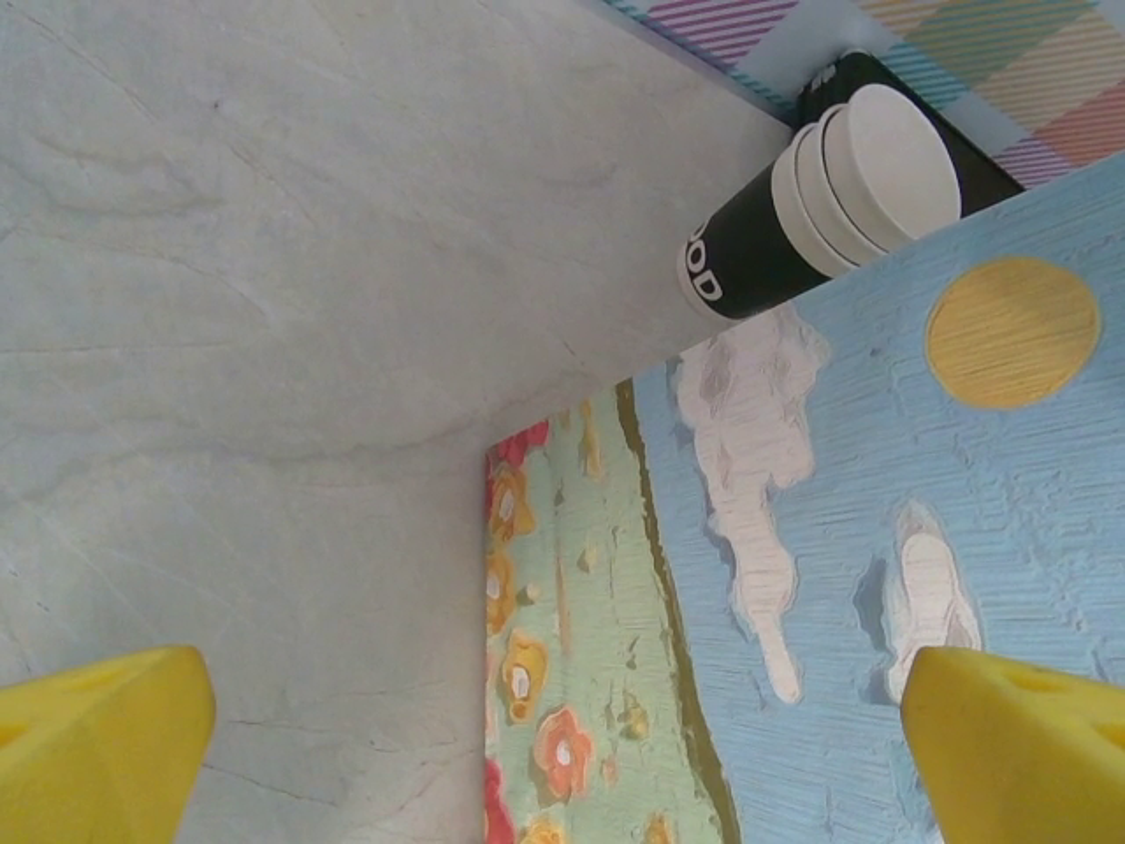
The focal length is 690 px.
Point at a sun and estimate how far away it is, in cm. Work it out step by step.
Location: (1013, 326)
Edges: (1013, 257), (1013, 408)
Apparent size = 408 - 257 = 151 px
Actual size ≈ 3.2 cm
Distance = focal length × actual size / apparent size = 690 × 3.2 / 151 = 14.6 cm
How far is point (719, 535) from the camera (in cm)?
20.3
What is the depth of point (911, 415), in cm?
15.5
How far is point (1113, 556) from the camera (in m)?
0.123
